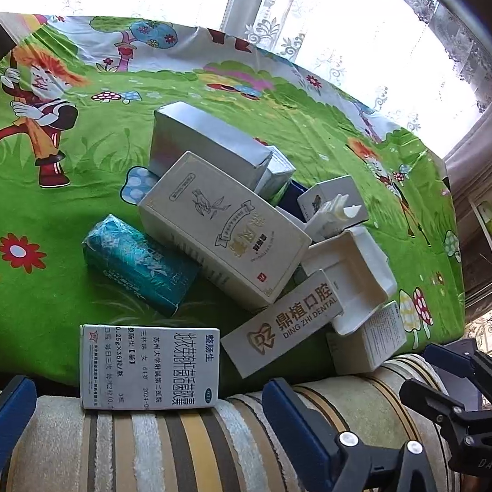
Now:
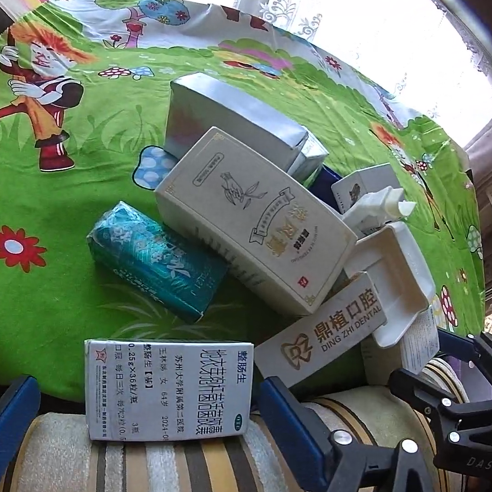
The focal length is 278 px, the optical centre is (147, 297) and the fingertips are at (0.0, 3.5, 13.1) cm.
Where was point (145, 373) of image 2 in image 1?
[128, 351]
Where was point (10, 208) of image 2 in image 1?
[15, 218]
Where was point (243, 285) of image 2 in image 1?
[213, 285]
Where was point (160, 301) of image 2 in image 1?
[142, 297]
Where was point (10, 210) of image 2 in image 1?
[14, 219]
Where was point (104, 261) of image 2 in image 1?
[96, 263]
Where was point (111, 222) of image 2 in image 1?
[102, 231]
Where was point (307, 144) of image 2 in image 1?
[272, 162]
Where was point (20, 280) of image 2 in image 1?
[23, 279]
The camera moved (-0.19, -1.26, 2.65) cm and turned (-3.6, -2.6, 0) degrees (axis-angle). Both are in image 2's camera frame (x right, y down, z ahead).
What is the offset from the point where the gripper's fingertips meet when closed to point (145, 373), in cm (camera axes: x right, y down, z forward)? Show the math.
Same point in image 1: (128, 351)
Lens distortion: small
Corrected for the turn = (128, 351) rotated by (3.6, 2.6, 0) degrees = (141, 333)
Disparity in y = 333 - 373 = -40 px
Pixels from centre = 333 - 297 = 36 px
Depth = (focal length * move down - pixels from centre * move ahead) / disparity = (278 * (-1.26) - 36 * 2.65) / (-40) = (-350.28 - 95.4) / (-40) = -445.68 / (-40) = 11.1 cm
Right of the camera = (x - centre x) * depth / focal length = (145 - 147) * 11.1 / 278 = -0.1 cm
Down from the camera = (y - centre y) * depth / focal length = (373 - 297) * 11.1 / 278 = 3.0 cm
Offset = (right, down, depth) - fingertips = (-0.1, 3.0, 11.1) - (0.0, 3.5, 13.1) = (-0.1, -0.5, -2.0) cm
If I closed now, would that point be between the fingertips? yes
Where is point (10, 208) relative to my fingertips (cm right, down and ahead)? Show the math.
Same point in image 1: (15, 218)
Lens distortion: large, but it has little effect on this depth
Corrected for the turn = (15, 218) rotated by (3.6, 2.6, 0) degrees = (28, 201)
Disparity in x = 28 - 10 = 18 px
Pixels from centre = 28 - 147 = -119 px
Depth = (focal length * move right - pixels from centre * move ahead) / disparity = (278 * (-0.19) - (-119) * 2.65) / 18 = (-52.82 - (-315.35)) / 18 = 262.53 / 18 = 14.6 cm
Right of the camera ~ -8.2 cm
Down from the camera ~ -5.3 cm
Offset = (right, down, depth) - fingertips = (-8.2, -5.3, 14.6) - (0.0, 3.5, 13.1) = (-8.2, -8.8, 1.5) cm
If I closed now, would that point be between the fingertips? no
